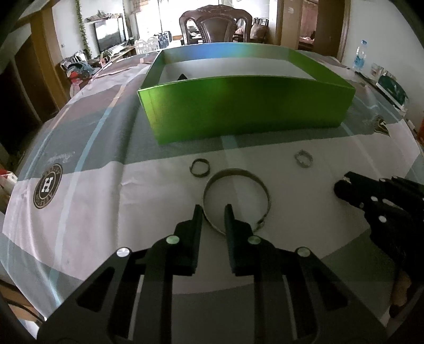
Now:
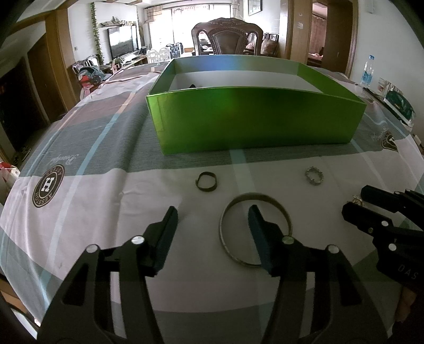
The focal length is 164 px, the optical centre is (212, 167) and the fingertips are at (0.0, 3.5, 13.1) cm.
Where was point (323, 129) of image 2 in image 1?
[313, 114]
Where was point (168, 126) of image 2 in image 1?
[161, 118]
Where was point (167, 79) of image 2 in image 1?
[157, 70]
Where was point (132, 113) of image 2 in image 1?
[124, 106]
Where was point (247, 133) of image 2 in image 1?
[237, 119]
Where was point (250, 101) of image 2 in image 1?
[241, 90]
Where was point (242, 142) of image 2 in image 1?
[233, 128]
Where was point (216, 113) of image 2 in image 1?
[206, 102]
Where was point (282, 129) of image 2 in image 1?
[272, 114]
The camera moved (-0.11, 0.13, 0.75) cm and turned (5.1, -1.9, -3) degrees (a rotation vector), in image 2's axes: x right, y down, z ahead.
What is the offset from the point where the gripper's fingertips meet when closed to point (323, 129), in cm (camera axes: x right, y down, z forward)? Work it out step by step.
Match in image 1: (313, 114)
Lens distortion: too large to triangulate
Depth by eye ≈ 16.8 cm
Right of the camera ≈ 14.1 cm
Down from the camera ≈ -4.8 cm
From the fingertips = (right, down, depth) − fingertips = (14.1, -4.8, 16.8) − (0.0, 3.5, 13.1) = (14.1, -8.3, 3.7) cm
Between the fingers? no
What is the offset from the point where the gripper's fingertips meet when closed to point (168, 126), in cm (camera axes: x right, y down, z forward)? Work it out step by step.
Match in image 1: (161, 118)
Lens distortion: small
Corrected for the turn = (161, 118) rotated by (-5.1, 1.9, 3) degrees = (170, 132)
Disparity in y = 132 − 126 = 6 px, too small to triangulate
Depth by eye ≈ 15.1 cm
Right of the camera ≈ -4.2 cm
Down from the camera ≈ -4.0 cm
From the fingertips = (right, down, depth) − fingertips = (-4.2, -4.0, 15.1) − (0.0, 3.5, 13.1) = (-4.2, -7.5, 2.0) cm
Between the fingers? no
